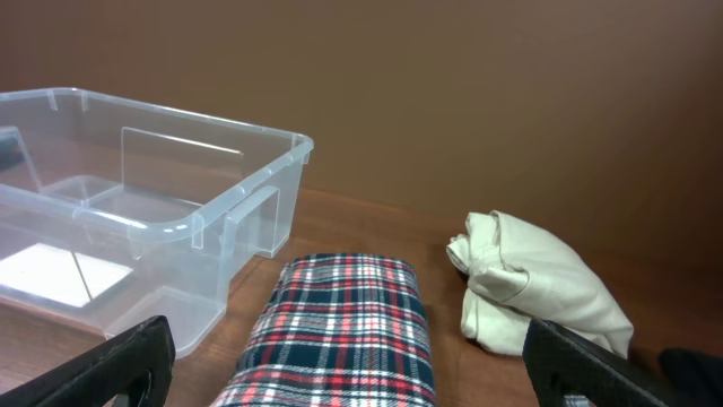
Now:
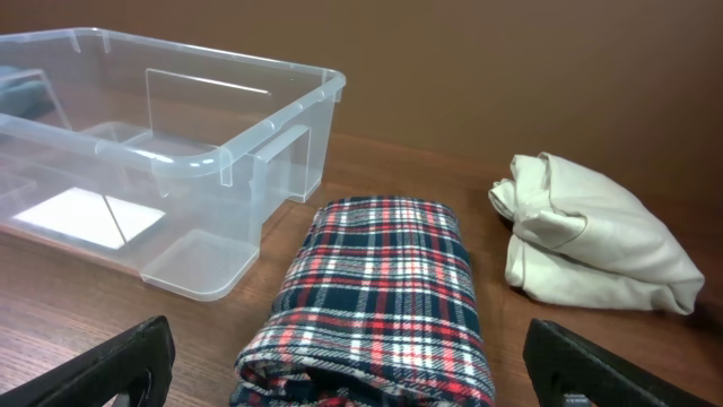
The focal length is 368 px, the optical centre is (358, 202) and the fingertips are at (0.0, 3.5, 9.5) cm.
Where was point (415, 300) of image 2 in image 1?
[372, 355]
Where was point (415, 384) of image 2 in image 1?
out of view
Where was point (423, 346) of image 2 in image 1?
[378, 400]
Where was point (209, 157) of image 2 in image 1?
[182, 223]
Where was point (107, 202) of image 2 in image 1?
[77, 261]
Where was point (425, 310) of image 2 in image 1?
[381, 364]
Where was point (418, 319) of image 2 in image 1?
[375, 373]
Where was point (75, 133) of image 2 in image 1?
[51, 198]
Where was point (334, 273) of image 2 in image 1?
[298, 329]
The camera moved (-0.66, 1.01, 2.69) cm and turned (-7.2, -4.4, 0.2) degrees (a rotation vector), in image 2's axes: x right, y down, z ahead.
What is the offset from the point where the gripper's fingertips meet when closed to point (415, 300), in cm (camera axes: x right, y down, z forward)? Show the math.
Match in image 1: (372, 355)
Lens distortion: small
Without the rotation = (372, 355) rotated by (7.2, 4.4, -0.2) degrees = (400, 304)
Disparity in x = 400 − 415 = -15 px
Pixels from centre = 400 − 358 = 42 px
Depth = (focal length × move right − pixels from centre × move ahead) ÷ disparity = (368 × (-0.66) − 42 × 2.69) ÷ (-15) = (-242.88 − 112.98) ÷ (-15) = -355.86 ÷ (-15) = 23.7 cm
Right of the camera = (x − centre x) × depth ÷ focal length = (415 − 358) × 23.7 ÷ 368 = 3.7 cm
Down from the camera = (y − centre y) × depth ÷ focal length = (300 − 202) × 23.7 ÷ 368 = 6.3 cm
Offset = (right, down, depth) − fingertips = (3.7, 6.3, 23.7) − (0.0, 3.5, 9.5) = (3.7, 2.8, 14.2) cm
If I closed now, would that point be between the fingertips? no
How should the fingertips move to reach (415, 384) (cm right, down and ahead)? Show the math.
Match in image 1: out of view, so can't triangulate
Depth by eye ≈ 18.7 cm
Right of the camera ≈ 2.9 cm
Down from the camera ≈ 9.4 cm
Offset = (right, down, depth) − fingertips = (2.9, 9.4, 18.7) − (0.0, 3.5, 9.5) = (2.9, 5.9, 9.2) cm
If I closed now, would that point be between the fingertips? no
